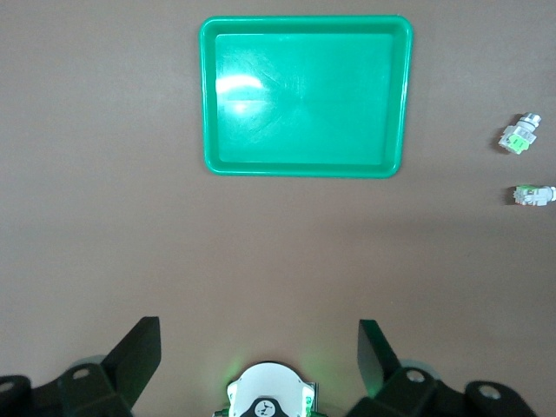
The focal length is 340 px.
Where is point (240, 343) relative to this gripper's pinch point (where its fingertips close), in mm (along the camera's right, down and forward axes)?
(-76, 217, 548)

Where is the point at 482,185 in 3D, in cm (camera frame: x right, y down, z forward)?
(36.1, -4.8, 59.9)

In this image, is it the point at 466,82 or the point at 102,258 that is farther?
the point at 102,258

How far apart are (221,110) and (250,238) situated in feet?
0.788

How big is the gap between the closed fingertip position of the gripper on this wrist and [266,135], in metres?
0.475

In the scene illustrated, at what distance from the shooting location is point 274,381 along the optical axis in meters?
0.697

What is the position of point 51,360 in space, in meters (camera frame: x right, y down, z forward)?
(-0.516, 0.335, 0.751)

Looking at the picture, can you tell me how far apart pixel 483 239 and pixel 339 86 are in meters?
0.389

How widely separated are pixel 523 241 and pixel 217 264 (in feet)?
1.905

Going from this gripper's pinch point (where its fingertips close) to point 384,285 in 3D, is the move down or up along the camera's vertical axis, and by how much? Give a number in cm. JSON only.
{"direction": "down", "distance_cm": 8.1}

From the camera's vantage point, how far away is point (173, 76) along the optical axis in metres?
0.578

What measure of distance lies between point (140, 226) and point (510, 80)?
70.5cm

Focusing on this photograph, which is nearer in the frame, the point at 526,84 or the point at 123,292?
the point at 526,84

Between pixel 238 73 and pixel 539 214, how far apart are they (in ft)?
1.952

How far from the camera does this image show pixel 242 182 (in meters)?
0.620

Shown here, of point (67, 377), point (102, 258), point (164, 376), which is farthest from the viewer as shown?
point (164, 376)

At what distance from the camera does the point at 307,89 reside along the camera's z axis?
0.571 m

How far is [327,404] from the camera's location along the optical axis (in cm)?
74.3

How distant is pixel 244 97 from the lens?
58.1cm

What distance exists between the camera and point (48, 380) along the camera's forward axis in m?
0.766

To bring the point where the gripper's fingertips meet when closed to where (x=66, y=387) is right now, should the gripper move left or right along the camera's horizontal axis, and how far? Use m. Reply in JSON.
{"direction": "left", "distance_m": 0.053}

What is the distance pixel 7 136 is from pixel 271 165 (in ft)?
1.623

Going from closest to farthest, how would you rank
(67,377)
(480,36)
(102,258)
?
(67,377)
(480,36)
(102,258)

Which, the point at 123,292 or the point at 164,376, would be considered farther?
the point at 164,376

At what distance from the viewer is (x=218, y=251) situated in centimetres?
65.9

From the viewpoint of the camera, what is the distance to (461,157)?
588 mm

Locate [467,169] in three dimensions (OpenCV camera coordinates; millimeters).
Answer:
(331, -75, 593)
